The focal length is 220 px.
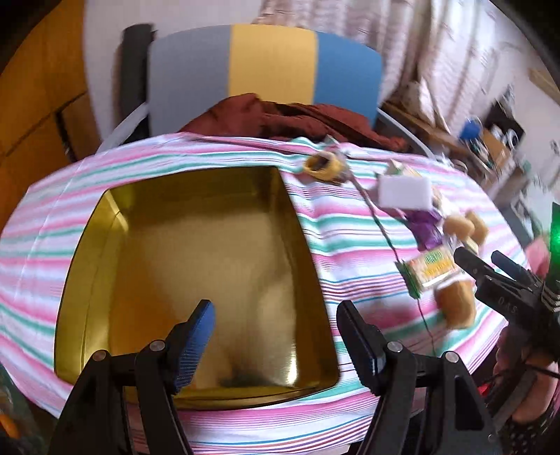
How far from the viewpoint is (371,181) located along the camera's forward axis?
39.8cm

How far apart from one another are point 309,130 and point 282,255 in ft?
1.421

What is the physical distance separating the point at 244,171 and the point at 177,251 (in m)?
0.140

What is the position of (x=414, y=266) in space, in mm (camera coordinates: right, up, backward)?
(191, -29, -249)

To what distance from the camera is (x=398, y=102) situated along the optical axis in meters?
1.016

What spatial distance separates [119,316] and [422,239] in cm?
45.5

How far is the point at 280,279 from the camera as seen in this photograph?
0.245 m

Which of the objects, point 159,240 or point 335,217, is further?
point 335,217

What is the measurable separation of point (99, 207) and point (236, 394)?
0.295m

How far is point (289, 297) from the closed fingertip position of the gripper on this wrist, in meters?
0.107

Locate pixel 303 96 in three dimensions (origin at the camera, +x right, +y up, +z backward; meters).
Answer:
(0.126, 0.671, -0.797)

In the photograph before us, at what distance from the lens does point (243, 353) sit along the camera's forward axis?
0.192 m

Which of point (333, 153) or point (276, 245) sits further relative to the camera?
point (333, 153)

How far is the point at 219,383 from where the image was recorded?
0.560ft

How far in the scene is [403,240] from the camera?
0.995ft

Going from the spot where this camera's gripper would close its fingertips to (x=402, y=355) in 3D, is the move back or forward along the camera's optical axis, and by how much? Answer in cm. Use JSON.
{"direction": "back", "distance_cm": 6.7}

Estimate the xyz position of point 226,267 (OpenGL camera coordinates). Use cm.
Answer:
(-5.8, -2.6, -24.9)

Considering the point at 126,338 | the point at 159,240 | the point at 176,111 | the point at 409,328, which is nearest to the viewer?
the point at 126,338

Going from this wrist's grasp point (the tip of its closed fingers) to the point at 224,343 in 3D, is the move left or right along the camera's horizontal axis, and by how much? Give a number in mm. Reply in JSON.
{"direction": "left", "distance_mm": 51}

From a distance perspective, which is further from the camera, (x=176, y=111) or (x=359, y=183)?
(x=176, y=111)

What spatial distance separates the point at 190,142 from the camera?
1.372 ft

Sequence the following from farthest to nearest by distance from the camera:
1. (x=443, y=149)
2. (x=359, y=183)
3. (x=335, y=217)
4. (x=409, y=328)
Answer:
(x=443, y=149) > (x=359, y=183) > (x=335, y=217) > (x=409, y=328)

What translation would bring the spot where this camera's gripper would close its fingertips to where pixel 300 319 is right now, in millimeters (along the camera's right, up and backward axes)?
(27, -44, -89)

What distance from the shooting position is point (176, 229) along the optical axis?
0.898 feet

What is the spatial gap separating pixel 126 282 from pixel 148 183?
0.464 feet

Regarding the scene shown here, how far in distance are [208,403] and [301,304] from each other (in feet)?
0.467

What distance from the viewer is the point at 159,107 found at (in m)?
0.709
